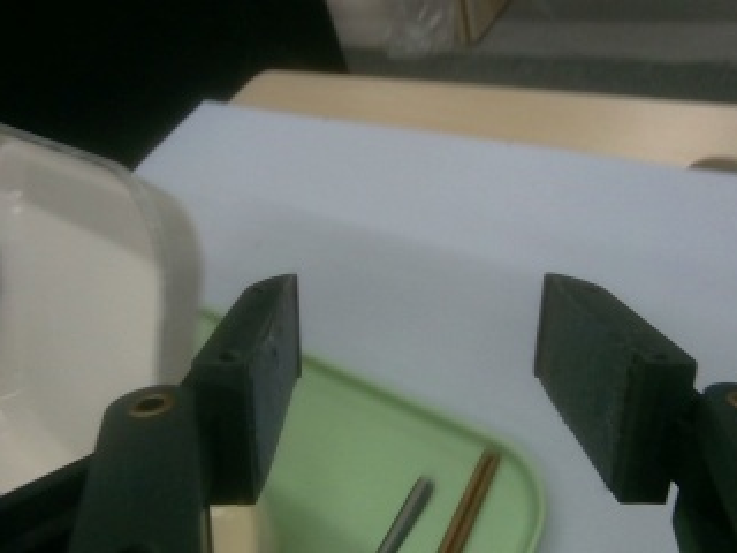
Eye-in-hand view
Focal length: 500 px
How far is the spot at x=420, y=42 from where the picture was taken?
78.1 in
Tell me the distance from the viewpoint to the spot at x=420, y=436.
11.5 in
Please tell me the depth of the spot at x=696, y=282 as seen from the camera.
11.9 in
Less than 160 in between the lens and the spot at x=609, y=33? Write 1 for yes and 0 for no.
1
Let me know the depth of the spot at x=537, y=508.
9.6 in
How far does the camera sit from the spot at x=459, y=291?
13.8 in
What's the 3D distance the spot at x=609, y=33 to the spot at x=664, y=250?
65.4 in
